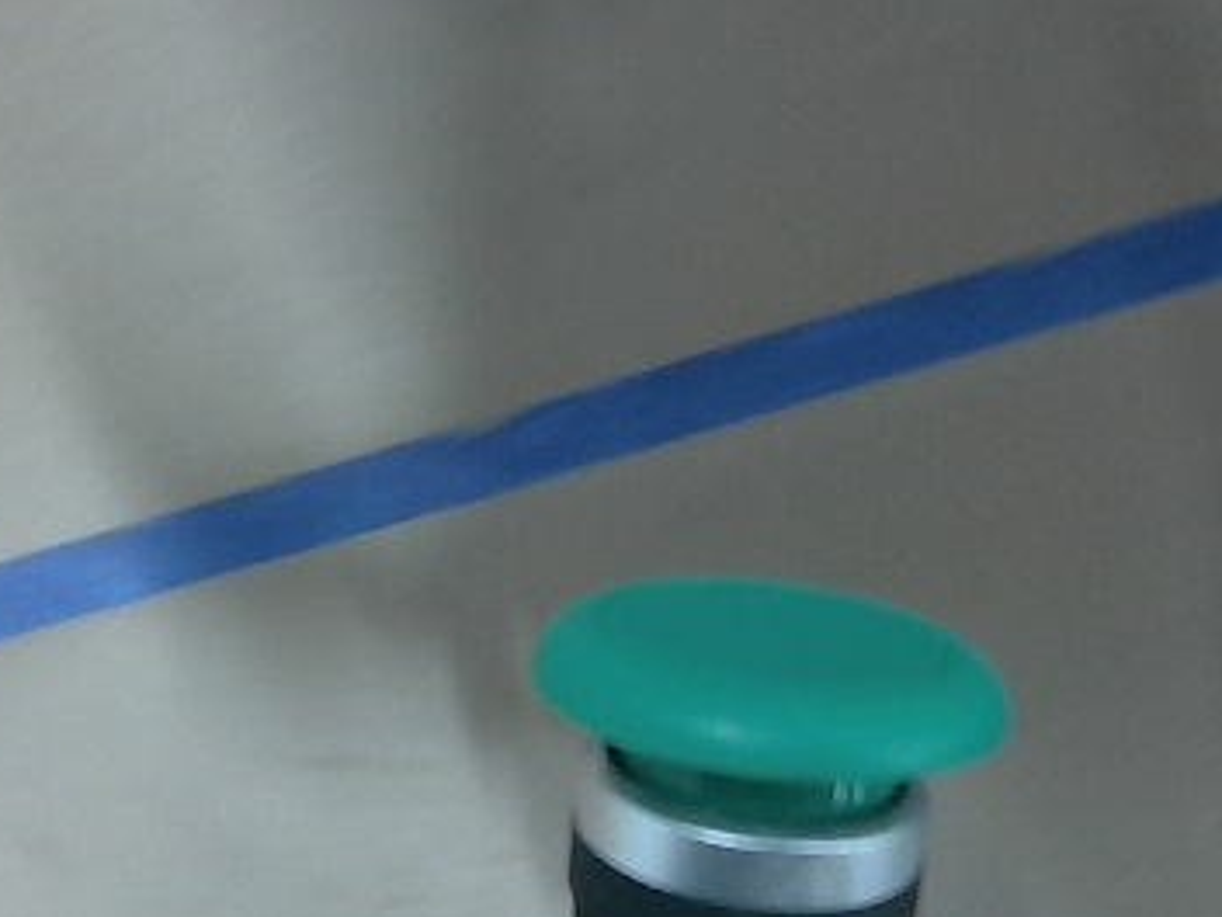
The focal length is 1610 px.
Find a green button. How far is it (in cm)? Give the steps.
Position in the image: (803, 696)
Endpoints: (540, 653), (996, 744)
Size in pixels = √((996 - 540)² + (744 - 653)²) = 465 px
True size ≈ 3.6 cm
Distance from the camera = focal length × true size / size in pixels = 1610 × 3.6 / 465 = 12.5 cm
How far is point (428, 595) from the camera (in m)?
0.216
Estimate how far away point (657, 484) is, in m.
0.213
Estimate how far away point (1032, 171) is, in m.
0.205
